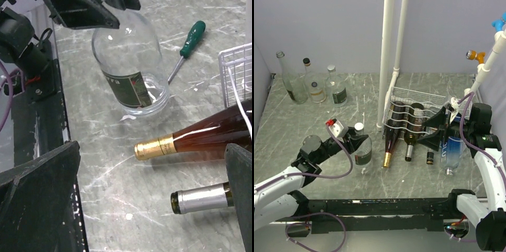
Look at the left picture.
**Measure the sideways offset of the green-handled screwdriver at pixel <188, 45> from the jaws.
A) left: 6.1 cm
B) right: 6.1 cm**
B

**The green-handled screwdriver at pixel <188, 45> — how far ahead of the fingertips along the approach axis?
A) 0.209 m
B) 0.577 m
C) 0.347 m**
C

